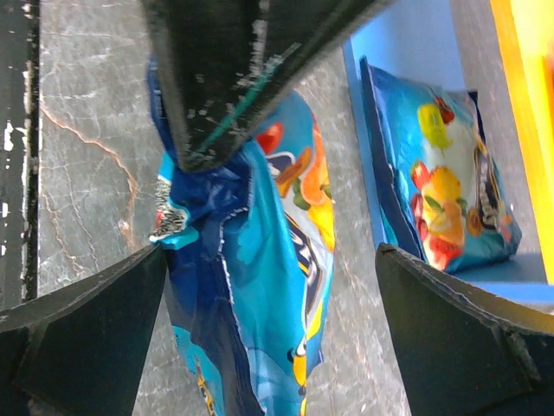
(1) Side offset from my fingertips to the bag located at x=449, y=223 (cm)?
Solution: right: 15.5 cm
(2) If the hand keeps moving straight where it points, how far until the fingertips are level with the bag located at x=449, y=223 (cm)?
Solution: approx. 11.5 cm
